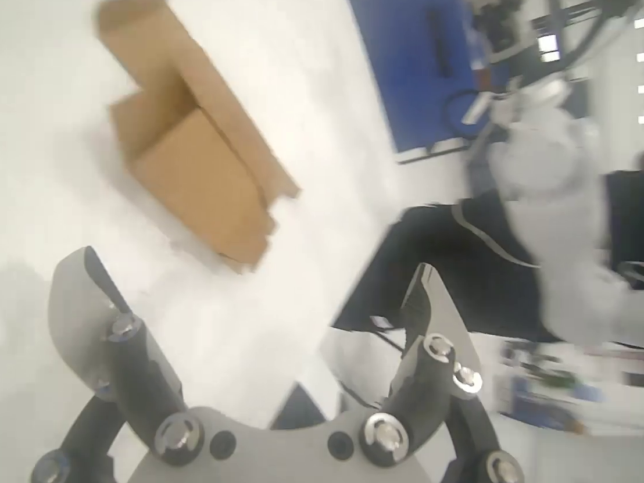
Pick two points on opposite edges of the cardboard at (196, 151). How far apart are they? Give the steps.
Real span: about 22.8 cm
Endpoints: (100, 4), (263, 254)
Span in pixels = sqrt((263 - 100)^2 + (254 - 4)^2) = 298 px
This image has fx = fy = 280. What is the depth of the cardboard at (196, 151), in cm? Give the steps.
Distance from the camera = focal length * real span / span in pixels = 280 * 22.8 / 298 = 21.4 cm
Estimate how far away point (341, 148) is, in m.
0.429
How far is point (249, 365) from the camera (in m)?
0.277
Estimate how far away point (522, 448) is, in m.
0.270
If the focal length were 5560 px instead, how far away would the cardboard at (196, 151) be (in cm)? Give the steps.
Distance from the camera = focal length * real span / span in pixels = 5560 * 22.8 / 298 = 425.4 cm
